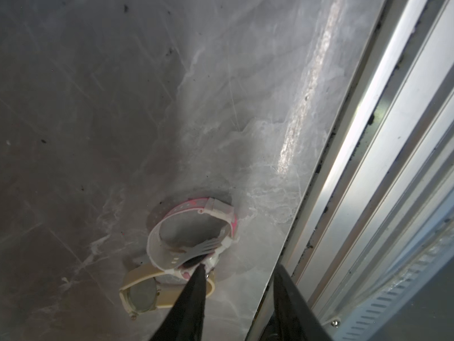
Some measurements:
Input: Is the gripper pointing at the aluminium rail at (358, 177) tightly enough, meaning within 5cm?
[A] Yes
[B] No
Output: B
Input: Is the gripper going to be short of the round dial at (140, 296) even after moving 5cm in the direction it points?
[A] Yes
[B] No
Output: B
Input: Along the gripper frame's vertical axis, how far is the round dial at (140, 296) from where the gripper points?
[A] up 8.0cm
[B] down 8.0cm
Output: B
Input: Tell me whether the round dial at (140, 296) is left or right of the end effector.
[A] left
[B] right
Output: A
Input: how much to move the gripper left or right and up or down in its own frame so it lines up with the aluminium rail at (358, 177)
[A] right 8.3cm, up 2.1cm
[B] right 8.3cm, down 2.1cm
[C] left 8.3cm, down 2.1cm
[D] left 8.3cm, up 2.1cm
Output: A
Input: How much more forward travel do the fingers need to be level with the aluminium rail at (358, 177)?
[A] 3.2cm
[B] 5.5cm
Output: B
